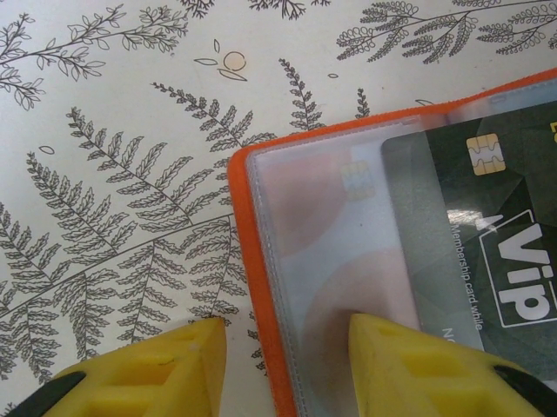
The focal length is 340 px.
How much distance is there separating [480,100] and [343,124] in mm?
42

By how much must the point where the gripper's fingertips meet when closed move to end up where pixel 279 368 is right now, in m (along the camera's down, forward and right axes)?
(0.012, 0.004, -0.002)

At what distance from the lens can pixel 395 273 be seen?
0.322 ft

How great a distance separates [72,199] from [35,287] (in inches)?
1.14

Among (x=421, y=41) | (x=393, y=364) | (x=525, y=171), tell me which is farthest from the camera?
(x=421, y=41)

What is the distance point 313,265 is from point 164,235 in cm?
4.7

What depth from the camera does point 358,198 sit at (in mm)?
101

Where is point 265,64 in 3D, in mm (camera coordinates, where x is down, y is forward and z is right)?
(-49, 114, -5)

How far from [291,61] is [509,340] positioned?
10.7 cm

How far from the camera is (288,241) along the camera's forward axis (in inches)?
3.97

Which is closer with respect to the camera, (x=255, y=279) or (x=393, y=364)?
(x=393, y=364)

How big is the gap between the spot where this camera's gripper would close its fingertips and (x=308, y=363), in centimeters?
1.3

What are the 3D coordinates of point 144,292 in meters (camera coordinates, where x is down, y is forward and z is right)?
(0.025, 0.103, -0.042)

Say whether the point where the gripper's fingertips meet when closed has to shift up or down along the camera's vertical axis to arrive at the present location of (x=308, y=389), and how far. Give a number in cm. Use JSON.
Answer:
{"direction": "down", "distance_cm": 1.8}

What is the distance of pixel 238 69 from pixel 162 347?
0.289 ft

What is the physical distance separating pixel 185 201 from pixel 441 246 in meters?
0.078

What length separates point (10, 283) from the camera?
4.07 inches

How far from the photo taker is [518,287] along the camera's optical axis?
92 mm

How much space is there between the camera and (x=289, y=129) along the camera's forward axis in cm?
11.1

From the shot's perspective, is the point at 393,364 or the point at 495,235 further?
the point at 495,235

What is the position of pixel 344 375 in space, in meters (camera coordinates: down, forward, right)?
(0.049, 0.098, 0.018)

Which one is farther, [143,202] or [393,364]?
[143,202]

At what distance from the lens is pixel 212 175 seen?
0.108 m

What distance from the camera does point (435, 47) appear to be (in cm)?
11.5

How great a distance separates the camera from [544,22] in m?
0.117

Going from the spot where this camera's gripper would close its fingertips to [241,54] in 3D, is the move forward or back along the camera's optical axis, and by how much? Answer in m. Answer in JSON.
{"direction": "forward", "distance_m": 0.021}

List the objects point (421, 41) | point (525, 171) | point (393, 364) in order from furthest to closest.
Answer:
point (421, 41), point (525, 171), point (393, 364)
